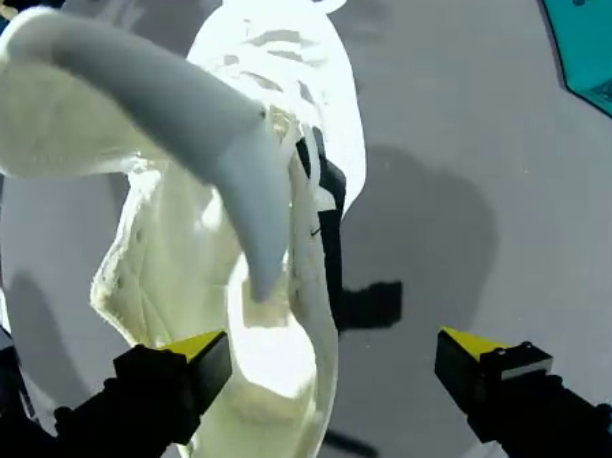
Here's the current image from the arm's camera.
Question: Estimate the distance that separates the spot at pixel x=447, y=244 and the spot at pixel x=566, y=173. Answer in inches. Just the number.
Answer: 5.6

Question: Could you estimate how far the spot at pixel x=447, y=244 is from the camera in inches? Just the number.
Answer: 7.1

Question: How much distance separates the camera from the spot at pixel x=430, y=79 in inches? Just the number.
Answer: 7.0

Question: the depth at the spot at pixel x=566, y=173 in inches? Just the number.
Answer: 6.8

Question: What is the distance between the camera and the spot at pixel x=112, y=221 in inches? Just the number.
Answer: 7.6

